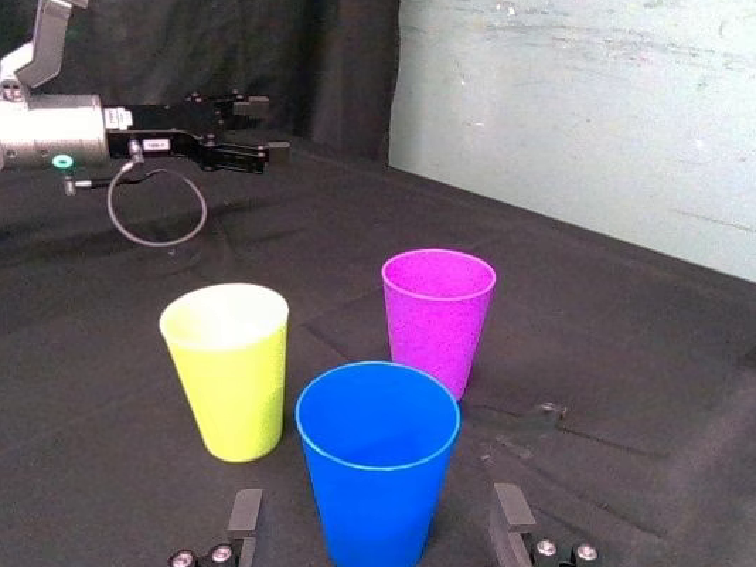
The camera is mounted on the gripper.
The yellow-green cup at (225,370) less wide than 8 cm? True or false? true
Can you tell how far the blue cup at (377,469) is from the camera, in cm? ~18.8 cm
The yellow-green cup at (225,370) is how far from the camera, in cm? ~26.1 cm
